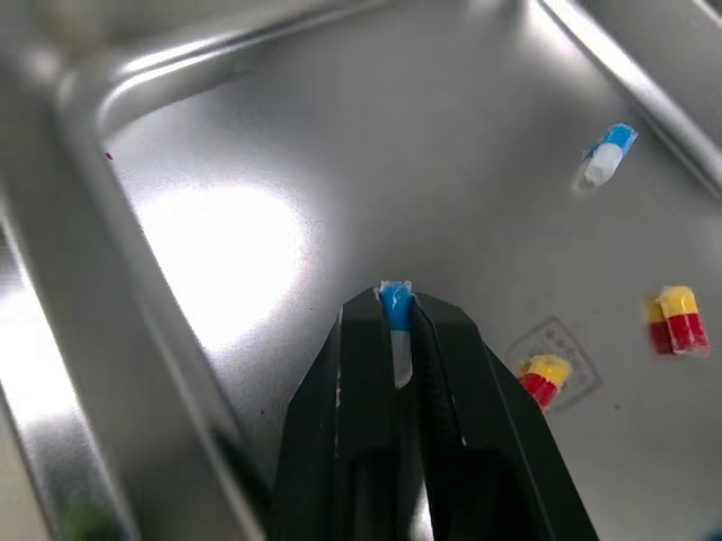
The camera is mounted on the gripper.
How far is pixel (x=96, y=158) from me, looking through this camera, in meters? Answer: Pixel (x=96, y=158) sits about 0.111 m away.
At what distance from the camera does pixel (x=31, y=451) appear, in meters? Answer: About 0.084 m from the camera.
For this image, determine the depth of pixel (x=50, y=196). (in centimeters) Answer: About 9.7 cm from the camera.
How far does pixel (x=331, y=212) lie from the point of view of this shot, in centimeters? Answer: Close to 11.7 cm.
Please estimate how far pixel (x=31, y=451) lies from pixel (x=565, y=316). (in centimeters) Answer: Straight line: 12.4 cm.
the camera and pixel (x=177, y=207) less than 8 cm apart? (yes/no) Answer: no
